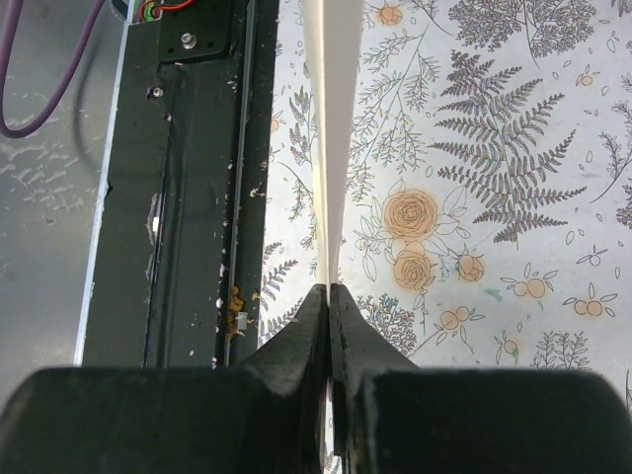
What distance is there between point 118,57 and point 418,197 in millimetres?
322

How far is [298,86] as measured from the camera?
1.184 feet

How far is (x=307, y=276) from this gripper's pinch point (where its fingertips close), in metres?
0.17

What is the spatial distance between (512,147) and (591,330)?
0.14 metres

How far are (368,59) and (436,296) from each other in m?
0.20

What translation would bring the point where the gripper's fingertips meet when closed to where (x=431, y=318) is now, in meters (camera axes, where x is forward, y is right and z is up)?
(0.142, 0.075, -0.036)

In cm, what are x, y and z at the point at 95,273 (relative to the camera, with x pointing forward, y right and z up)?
(36.9, -18.8, -3.1)

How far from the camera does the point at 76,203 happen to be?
39.2 centimetres

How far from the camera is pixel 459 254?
0.971 ft

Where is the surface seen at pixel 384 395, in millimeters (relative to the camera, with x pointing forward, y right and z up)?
(32, 5, -12)

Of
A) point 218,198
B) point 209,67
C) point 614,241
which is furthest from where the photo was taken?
point 209,67

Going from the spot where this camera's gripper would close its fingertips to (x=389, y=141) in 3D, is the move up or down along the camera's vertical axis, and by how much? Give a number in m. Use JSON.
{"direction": "up", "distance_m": 0.094}

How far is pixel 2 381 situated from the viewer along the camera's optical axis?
1.211ft

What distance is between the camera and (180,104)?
38.8 cm

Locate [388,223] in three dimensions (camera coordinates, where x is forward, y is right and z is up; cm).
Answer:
(31.4, 5.4, 1.0)

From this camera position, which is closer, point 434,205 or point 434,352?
point 434,352

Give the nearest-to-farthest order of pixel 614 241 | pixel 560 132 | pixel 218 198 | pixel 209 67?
pixel 614 241, pixel 560 132, pixel 218 198, pixel 209 67

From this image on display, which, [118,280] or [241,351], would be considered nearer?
[241,351]

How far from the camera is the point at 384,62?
13.63 inches

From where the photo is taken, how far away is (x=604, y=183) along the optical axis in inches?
11.05

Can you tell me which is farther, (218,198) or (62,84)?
(62,84)

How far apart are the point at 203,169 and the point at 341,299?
10.73 inches

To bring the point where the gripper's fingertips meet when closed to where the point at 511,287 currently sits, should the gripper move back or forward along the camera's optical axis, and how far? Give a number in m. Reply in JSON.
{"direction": "forward", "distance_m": 0.133}

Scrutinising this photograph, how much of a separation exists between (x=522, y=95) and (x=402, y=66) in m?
0.10

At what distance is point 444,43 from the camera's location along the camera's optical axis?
0.34 metres

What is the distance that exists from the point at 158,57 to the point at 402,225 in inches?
10.88

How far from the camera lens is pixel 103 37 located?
433 millimetres
